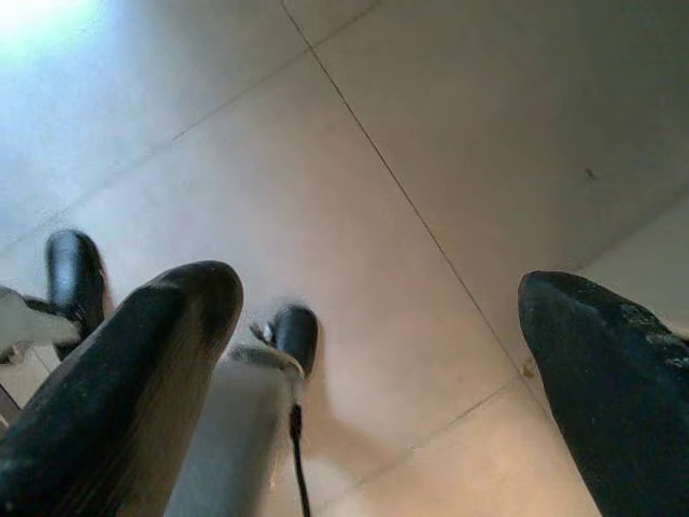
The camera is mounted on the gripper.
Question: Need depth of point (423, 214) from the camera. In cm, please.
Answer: 61.3

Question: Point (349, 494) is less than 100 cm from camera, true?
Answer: yes

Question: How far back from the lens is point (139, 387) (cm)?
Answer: 5.8

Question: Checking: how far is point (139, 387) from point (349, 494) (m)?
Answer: 0.682

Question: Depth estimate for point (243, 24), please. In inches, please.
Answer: 23.2

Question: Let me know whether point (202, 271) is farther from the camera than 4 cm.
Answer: yes

